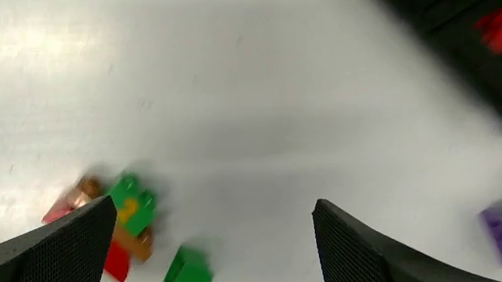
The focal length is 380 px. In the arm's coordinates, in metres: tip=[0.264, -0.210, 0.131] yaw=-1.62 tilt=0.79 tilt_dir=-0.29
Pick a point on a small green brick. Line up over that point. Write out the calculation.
Small green brick: pixel (188, 274)
Spot straight below the gripper: (179, 164)
Offset right in the picture: about 0.002 m
Offset up in the picture: about -0.069 m
Picture right, in the arm's axes = (cos(yaw), sin(yaw)) = (cos(-1.62), sin(-1.62)) = (-0.049, -0.999)
Picture up, in the arm's axes = (-sin(yaw), cos(yaw)) = (0.999, -0.049)
Move = offset right * picture right + offset up * picture up = 0.002 * (-0.049, -0.999) + (-0.069) * (0.999, -0.049) = (-0.069, 0.001) m
Target = tip + move = (0.264, -0.210) + (-0.069, 0.001) = (0.195, -0.209) m
Distance to move = sqrt((-0.069)^2 + 0.001^2) = 0.069 m
Lined up to begin with (within 0.02 m)? 0.069 >= 0.02, so no
